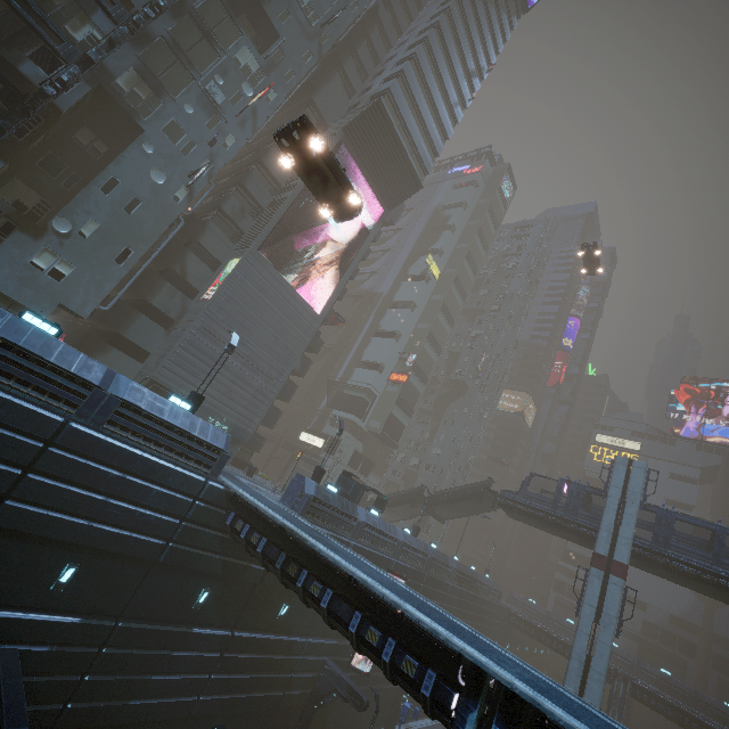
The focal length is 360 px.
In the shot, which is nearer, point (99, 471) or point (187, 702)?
point (99, 471)

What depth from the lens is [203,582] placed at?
17016 millimetres

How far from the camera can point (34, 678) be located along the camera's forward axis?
12.7 m

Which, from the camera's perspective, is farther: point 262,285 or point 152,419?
point 262,285

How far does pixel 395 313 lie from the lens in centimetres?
5966

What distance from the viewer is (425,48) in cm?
3672

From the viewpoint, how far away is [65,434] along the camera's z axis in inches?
491

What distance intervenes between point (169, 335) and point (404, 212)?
208ft

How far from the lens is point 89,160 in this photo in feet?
83.4

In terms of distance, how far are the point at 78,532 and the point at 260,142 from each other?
35.1m

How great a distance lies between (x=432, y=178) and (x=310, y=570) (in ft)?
271

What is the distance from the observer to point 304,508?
2138 cm

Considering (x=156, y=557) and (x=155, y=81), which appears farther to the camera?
(x=155, y=81)

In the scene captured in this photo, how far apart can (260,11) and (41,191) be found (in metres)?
21.7

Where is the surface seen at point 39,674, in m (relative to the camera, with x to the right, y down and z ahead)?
(-11.45, 10.92, 12.83)

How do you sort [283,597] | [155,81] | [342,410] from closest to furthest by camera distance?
1. [283,597]
2. [155,81]
3. [342,410]

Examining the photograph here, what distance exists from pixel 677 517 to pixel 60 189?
49594 mm

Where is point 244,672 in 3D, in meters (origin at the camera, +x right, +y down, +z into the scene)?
(-6.36, 16.31, 19.30)

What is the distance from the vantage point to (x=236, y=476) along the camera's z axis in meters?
24.0

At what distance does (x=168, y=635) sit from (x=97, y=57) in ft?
96.9

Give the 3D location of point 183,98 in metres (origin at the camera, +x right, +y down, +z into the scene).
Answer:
(-12.50, -18.41, 25.23)

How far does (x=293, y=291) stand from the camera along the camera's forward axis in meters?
31.8

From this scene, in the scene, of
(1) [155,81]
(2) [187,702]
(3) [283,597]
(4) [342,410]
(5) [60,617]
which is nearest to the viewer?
(5) [60,617]
